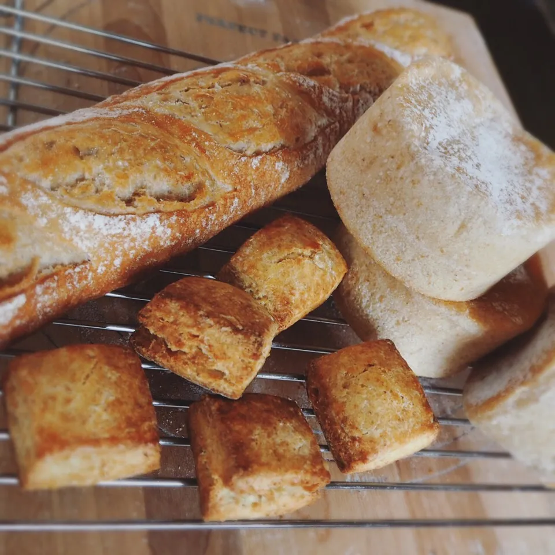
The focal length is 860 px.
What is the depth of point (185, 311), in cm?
30.3
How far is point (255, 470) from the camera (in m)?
0.290
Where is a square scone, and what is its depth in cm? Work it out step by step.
Pixel: (80, 416)
Opposite edges: (6, 401), (156, 431)
Apparent size = sqrt((156 - 6)^2 + (431 - 401)^2) = 153 px
Physical size: about 5.0 cm
Depth = focal length * physical size / apparent size = 860 * 5.0 / 153 = 28.1 cm
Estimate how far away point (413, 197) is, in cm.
31.9
